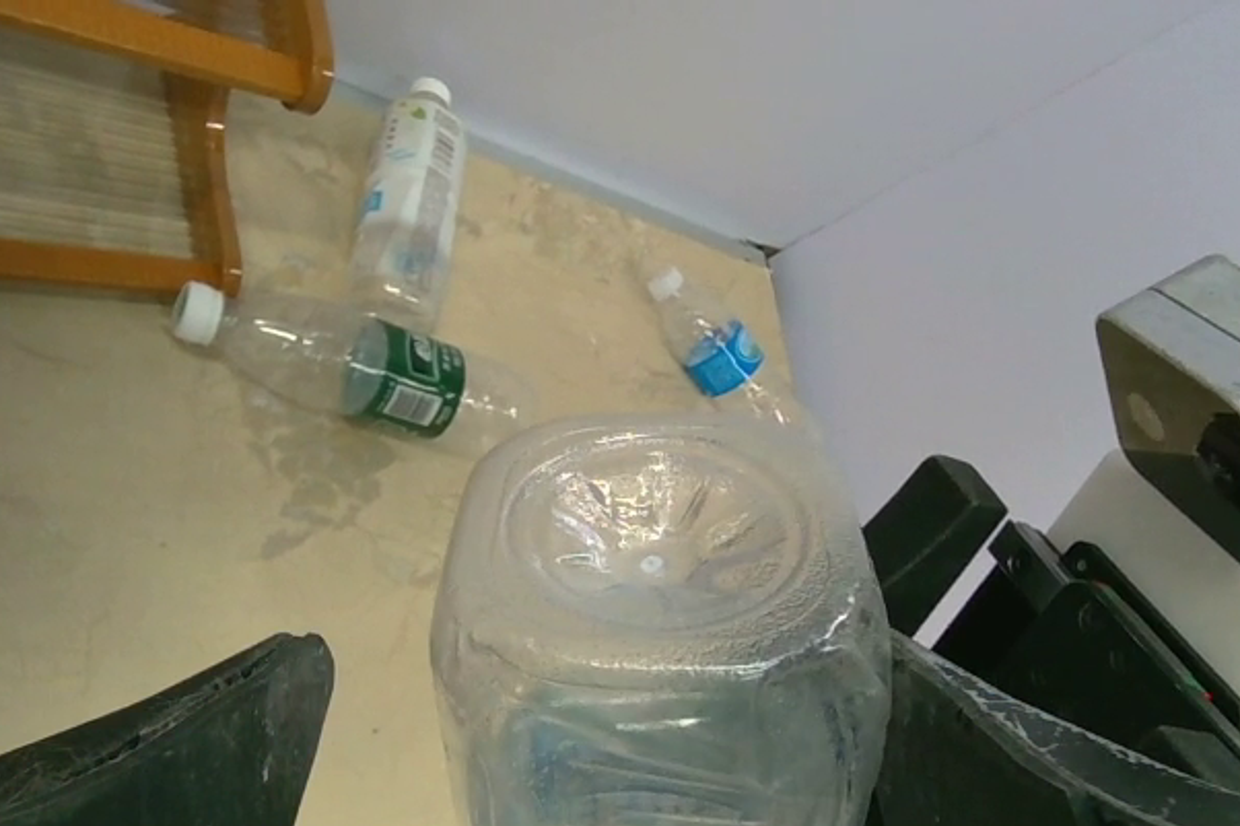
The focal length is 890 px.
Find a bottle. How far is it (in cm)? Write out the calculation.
Pixel: (355, 369)
Edges: (336, 413), (364, 316)
Apparent size = sqrt((364 - 336)^2 + (413 - 316)^2) = 101 px
True size: about 6.3 cm
Depth = focal length * true size / apparent size = 890 * 6.3 / 101 = 55.5 cm
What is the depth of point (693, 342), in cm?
81.6
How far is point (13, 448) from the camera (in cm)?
43.8
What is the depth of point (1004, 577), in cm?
19.3
